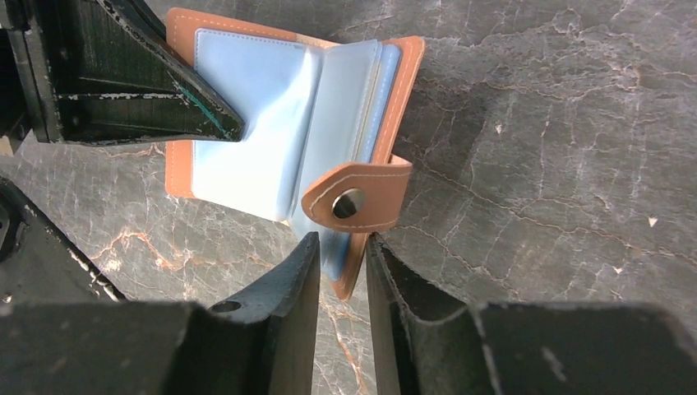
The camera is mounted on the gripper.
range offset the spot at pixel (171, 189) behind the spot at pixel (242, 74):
3 cm.
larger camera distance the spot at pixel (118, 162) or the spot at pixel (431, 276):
The spot at pixel (118, 162).
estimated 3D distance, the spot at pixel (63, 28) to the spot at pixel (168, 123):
5 cm.
